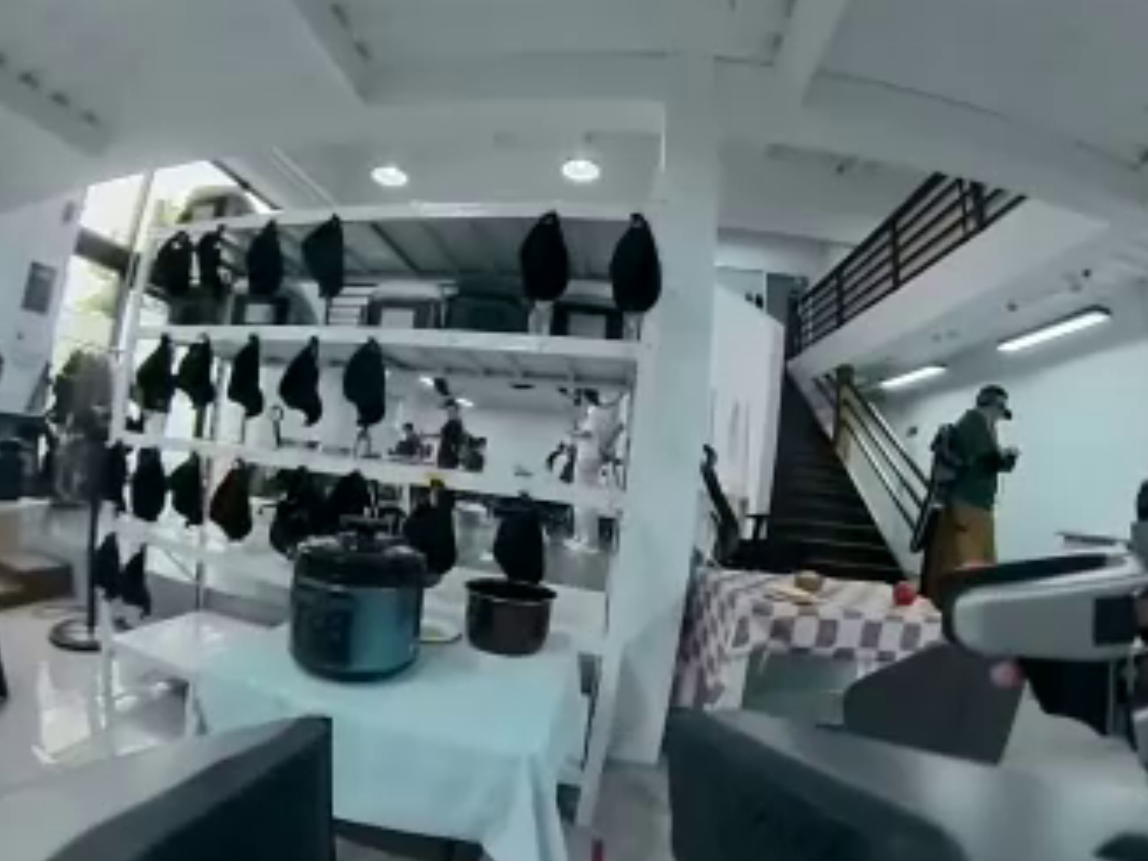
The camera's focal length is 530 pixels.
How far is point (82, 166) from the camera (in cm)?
269.0
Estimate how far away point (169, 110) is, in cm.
242.1
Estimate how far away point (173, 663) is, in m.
1.76
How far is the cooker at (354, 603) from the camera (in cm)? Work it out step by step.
True span ≈ 23.0 cm
Edges: (292, 603), (421, 603)
Span in pixels = 421 - 292 = 129 px
Distance = focal length × true span / span in pixels = 530 × 23.0 / 129 = 94.5 cm
